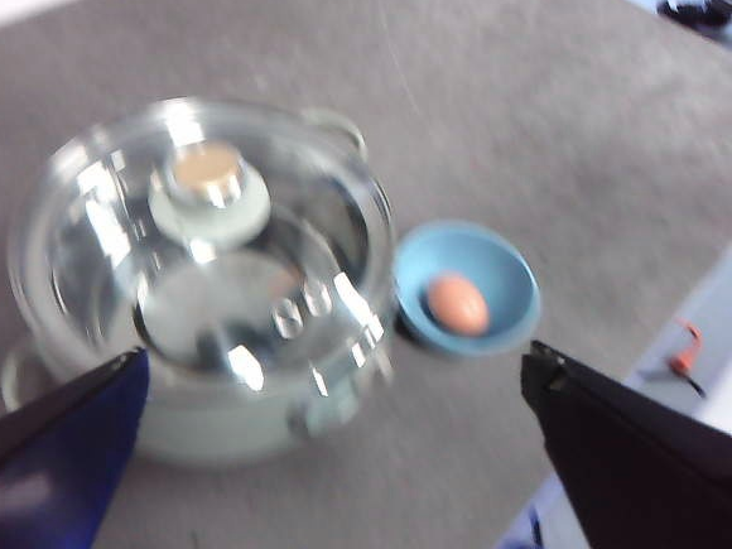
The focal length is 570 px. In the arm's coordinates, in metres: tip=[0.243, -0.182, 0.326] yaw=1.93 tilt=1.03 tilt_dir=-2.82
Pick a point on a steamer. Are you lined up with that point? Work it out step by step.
Steamer: at (202, 409)
Spot straight below the gripper: below the image
Gap right in the image ≈ -0.060 m
Gap up in the image ≈ 0.062 m
Image right, in the arm's axes = (cos(yaw), sin(yaw)) = (cos(1.93), sin(1.93)) = (-0.352, 0.936)
Image up, in the arm's axes = (-sin(yaw), cos(yaw)) = (-0.936, -0.352)
Move = gap right * image right + gap up * image up = -0.060 * (-0.352, 0.936) + 0.062 * (-0.936, -0.352) = (-0.037, -0.078) m
New position = tip + move = (0.243, -0.182) + (-0.037, -0.078) = (0.206, -0.260) m
Distance to move = sqrt((-0.037)^2 + (-0.078)^2) = 0.086 m
Lined up (within 0.02 m)? 0.086 >= 0.02, so no
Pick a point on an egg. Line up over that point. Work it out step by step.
Egg: at (458, 304)
Spot straight below the gripper: below the image
Gap right in the image ≈ 0.119 m
Gap up in the image ≈ 0.196 m
Image right, in the arm's axes = (cos(yaw), sin(yaw)) = (cos(1.93), sin(1.93)) = (-0.352, 0.936)
Image up, in the arm's axes = (-sin(yaw), cos(yaw)) = (-0.936, -0.352)
Move = gap right * image right + gap up * image up = 0.119 * (-0.352, 0.936) + 0.196 * (-0.936, -0.352) = (-0.225, 0.042) m
New position = tip + move = (0.243, -0.182) + (-0.225, 0.042) = (0.018, -0.140) m
Distance to move = sqrt((-0.225)^2 + 0.042^2) = 0.229 m
Lined up before moving (within 0.02 m)? 0.229 >= 0.02, so no
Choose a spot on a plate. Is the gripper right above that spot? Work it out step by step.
Plate: at (486, 331)
Spot straight below the gripper: below the image
Gap right in the image ≈ 0.143 m
Gap up in the image ≈ 0.178 m
Image right, in the arm's axes = (cos(yaw), sin(yaw)) = (cos(1.93), sin(1.93)) = (-0.352, 0.936)
Image up, in the arm's axes = (-sin(yaw), cos(yaw)) = (-0.936, -0.352)
Move = gap right * image right + gap up * image up = 0.143 * (-0.352, 0.936) + 0.178 * (-0.936, -0.352) = (-0.217, 0.071) m
New position = tip + move = (0.243, -0.182) + (-0.217, 0.071) = (0.026, -0.111) m
Distance to move = sqrt((-0.217)^2 + 0.071^2) = 0.228 m
Lined up (within 0.02 m)? 0.228 >= 0.02, so no
